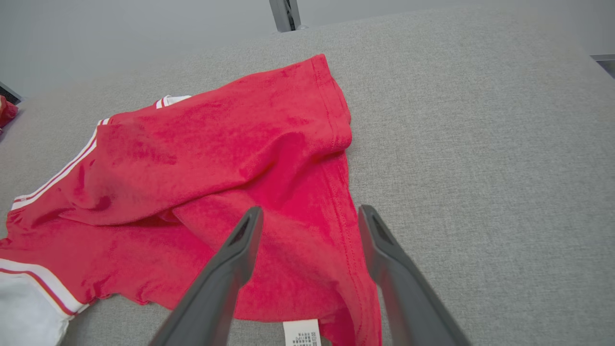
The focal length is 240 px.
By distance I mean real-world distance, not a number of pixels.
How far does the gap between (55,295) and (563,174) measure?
0.434 metres

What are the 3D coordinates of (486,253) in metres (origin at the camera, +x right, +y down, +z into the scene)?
(0.125, 0.057, 0.164)

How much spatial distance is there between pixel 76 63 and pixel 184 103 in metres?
0.796

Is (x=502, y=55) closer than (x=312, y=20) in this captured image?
Yes

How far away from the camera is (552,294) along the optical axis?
146mm

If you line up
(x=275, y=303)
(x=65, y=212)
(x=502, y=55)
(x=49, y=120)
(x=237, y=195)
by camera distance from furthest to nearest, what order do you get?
(x=49, y=120) → (x=502, y=55) → (x=65, y=212) → (x=237, y=195) → (x=275, y=303)

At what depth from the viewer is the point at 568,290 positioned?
14.5 cm

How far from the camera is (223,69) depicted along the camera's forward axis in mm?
334

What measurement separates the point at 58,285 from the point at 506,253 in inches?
14.32

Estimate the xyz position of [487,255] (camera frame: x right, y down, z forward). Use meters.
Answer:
(0.126, 0.058, 0.164)

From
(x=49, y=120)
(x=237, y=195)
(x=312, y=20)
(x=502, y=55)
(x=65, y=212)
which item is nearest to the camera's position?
(x=237, y=195)

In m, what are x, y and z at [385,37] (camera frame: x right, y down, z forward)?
(0.104, -0.181, 0.317)

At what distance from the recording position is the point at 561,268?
151 mm

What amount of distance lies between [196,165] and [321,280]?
13.9 cm

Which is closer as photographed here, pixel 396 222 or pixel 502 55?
pixel 396 222

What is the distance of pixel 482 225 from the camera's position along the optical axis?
172 mm

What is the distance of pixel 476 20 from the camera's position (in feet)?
1.029

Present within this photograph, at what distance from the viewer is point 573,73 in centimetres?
23.6

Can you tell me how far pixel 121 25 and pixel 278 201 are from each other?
2.454 feet

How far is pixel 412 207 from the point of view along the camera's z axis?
186mm

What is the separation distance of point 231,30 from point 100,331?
67.5 cm

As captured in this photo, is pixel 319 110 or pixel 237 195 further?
pixel 319 110

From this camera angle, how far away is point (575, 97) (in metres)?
0.218
